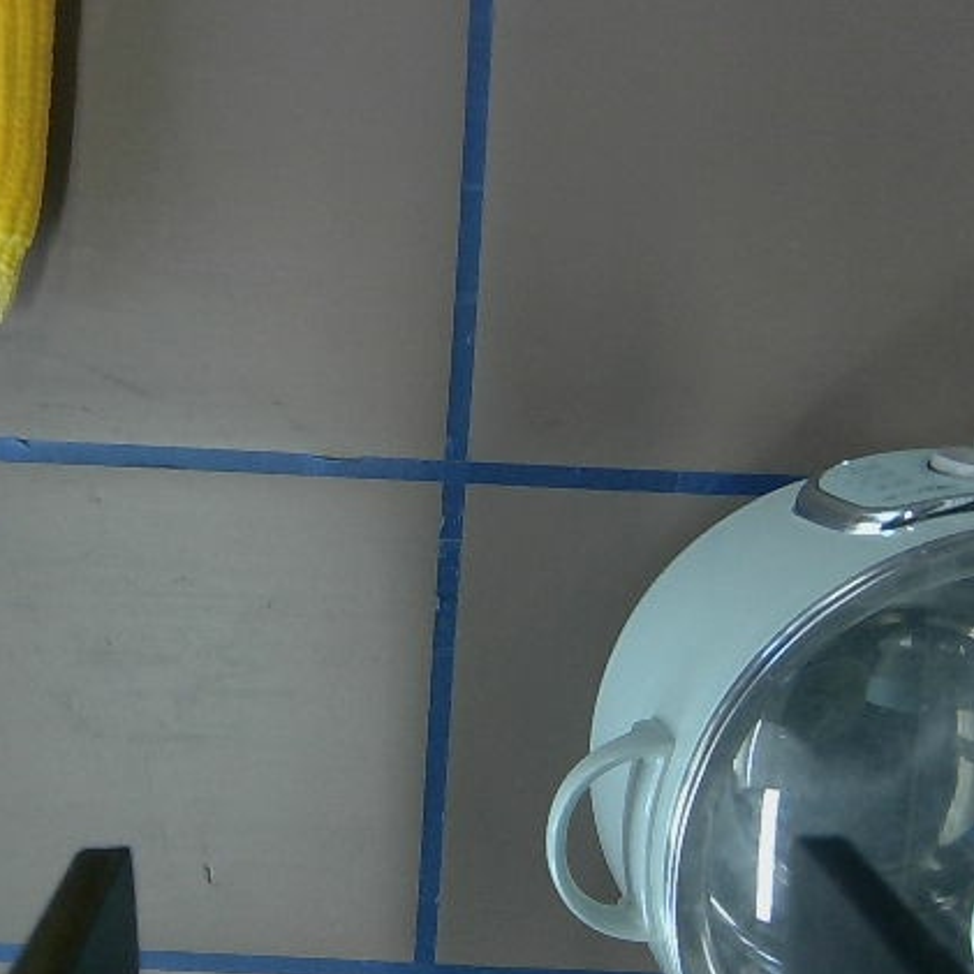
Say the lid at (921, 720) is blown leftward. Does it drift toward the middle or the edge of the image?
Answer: The middle
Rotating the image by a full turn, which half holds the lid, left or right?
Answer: Right
